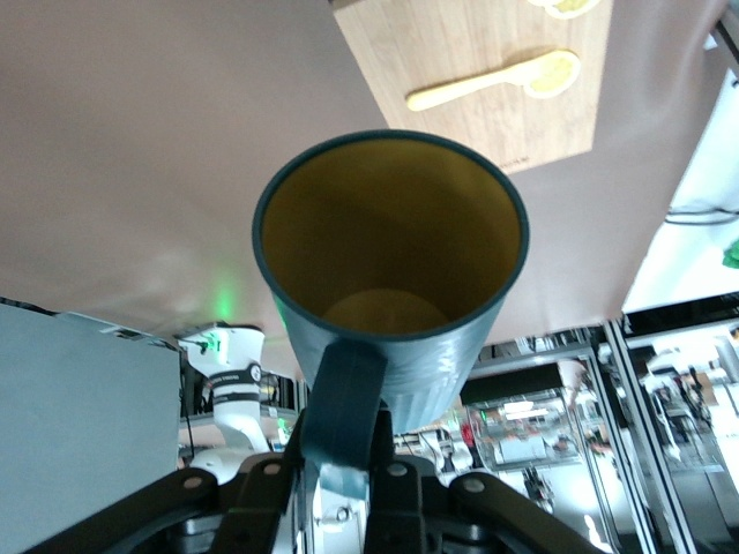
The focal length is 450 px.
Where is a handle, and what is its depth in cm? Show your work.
Position in the image: (340, 420)
Opposite edges: (306, 411), (375, 422)
Span in the image = sqrt((375 - 306)^2 + (422 - 411)^2) = 70 px
Physical span: about 1.8 cm
Distance = focal length * physical span / span in the image = 450 * 1.8 / 70 = 11.6 cm
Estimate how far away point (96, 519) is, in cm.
9.7
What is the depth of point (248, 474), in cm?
11.6
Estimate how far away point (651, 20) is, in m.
0.438
